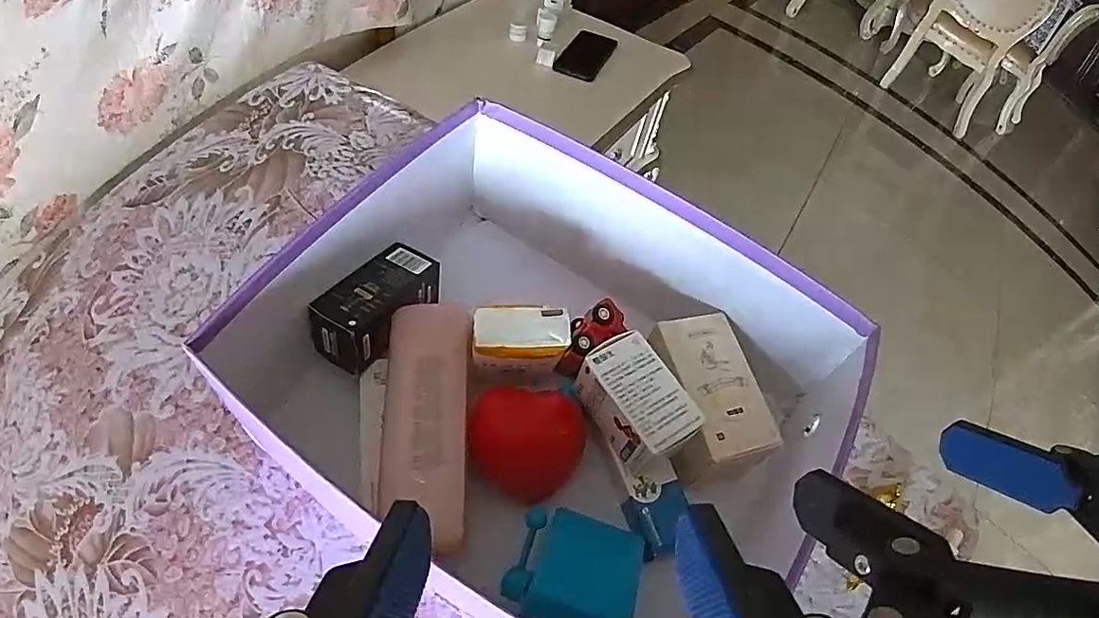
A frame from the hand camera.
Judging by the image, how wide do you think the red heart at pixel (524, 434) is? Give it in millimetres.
66 mm
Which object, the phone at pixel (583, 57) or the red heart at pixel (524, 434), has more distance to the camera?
The phone
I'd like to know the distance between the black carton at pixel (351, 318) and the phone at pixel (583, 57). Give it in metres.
0.852 m
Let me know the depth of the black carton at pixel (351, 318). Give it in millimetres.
320 mm
